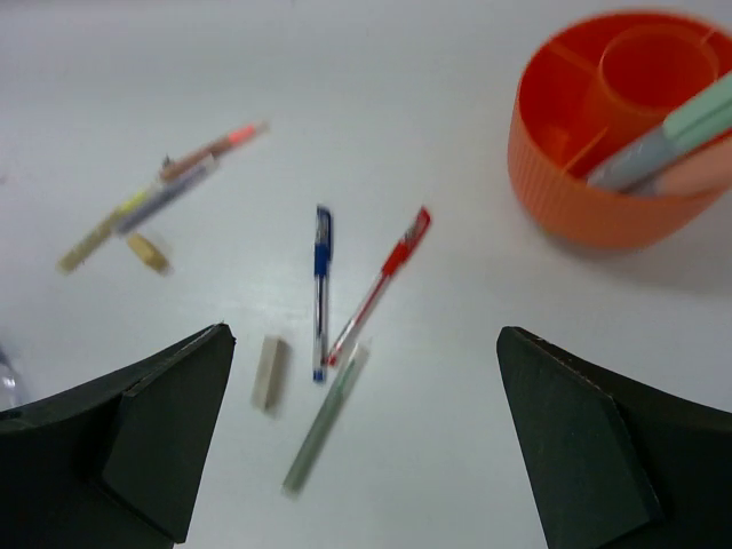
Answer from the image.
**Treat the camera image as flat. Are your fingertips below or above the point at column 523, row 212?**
In the camera image, the fingertips are below the point at column 523, row 212.

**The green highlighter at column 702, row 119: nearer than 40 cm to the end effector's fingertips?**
Yes.

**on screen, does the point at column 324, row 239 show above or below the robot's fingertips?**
In the camera image, the point at column 324, row 239 is above the robot's fingertips.

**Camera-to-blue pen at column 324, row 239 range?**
The scene depth at the blue pen at column 324, row 239 is 39.1 cm.

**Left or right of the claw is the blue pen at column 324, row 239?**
Measured against the claw, the blue pen at column 324, row 239 lies left.

